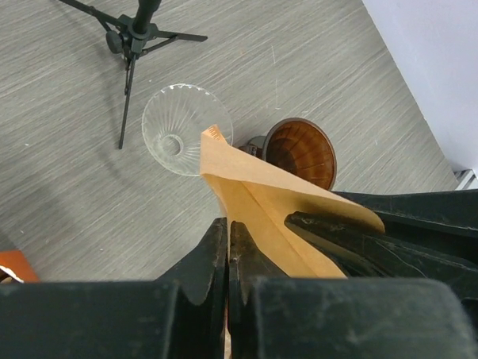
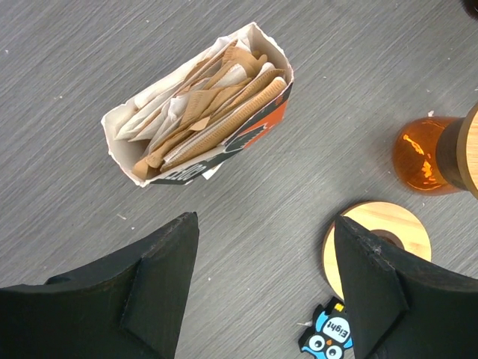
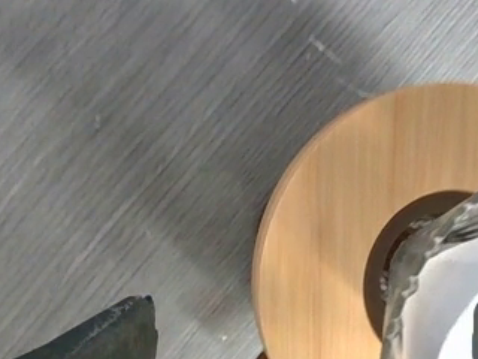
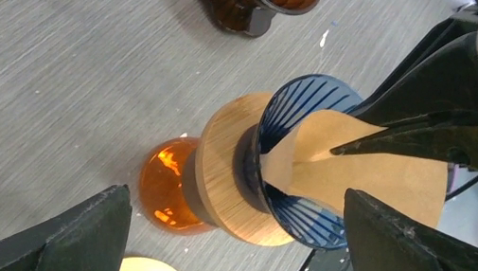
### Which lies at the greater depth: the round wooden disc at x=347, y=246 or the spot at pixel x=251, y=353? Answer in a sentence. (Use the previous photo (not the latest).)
The spot at pixel x=251, y=353 lies farther out.

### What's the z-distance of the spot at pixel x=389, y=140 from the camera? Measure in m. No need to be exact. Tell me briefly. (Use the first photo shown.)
0.60 m, roughly.

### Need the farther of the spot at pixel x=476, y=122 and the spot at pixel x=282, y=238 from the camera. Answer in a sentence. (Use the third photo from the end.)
I'd go with the spot at pixel x=282, y=238.

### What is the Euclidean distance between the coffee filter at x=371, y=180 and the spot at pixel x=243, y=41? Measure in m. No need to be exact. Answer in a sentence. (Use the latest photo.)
I get 0.29 m.

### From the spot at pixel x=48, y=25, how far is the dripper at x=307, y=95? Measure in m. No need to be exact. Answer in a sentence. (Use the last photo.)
It comes to 0.24 m.

